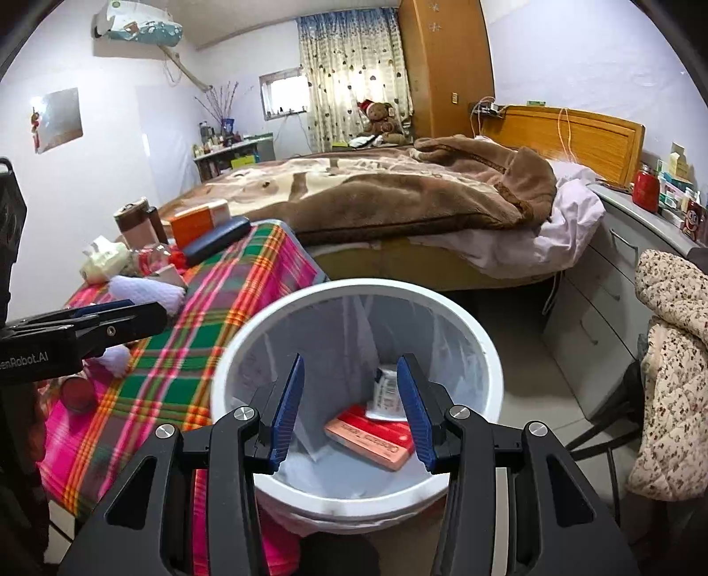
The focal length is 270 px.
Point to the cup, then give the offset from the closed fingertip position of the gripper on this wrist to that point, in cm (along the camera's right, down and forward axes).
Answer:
(387, 392), offset (4.6, 7.7, 17.0)

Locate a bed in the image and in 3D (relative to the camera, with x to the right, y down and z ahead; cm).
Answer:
(398, 194), at (13.3, -25.6, 66.2)

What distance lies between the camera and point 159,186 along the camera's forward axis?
1.706 m

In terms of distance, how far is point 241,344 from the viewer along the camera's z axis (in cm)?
24.5

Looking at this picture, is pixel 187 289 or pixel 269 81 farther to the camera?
pixel 269 81

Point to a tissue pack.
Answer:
[104, 261]

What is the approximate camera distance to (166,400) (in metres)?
0.197

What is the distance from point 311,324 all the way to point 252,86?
2942 mm

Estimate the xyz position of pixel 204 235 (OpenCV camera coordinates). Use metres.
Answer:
(-0.269, -0.111, 0.456)

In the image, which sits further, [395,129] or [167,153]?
[395,129]

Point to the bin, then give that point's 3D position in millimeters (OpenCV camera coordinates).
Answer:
(460, 318), at (106, 23, 239)

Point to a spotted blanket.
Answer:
(673,368)

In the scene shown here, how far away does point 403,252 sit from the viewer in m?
0.672

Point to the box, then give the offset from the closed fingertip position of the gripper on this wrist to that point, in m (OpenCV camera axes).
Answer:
(376,439), offset (0.032, 0.125, 0.144)

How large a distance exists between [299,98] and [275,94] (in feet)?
0.858

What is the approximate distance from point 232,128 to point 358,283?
9.654 ft

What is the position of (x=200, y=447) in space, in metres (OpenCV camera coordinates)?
(-0.044, 0.046, 0.063)

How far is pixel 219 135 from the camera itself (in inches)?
90.14

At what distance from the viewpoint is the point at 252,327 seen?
10.30 inches

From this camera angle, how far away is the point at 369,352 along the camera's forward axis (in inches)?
13.48

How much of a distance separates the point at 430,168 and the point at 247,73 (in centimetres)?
236.3

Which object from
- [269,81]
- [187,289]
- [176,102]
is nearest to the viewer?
[187,289]

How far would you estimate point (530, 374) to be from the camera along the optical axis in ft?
2.259
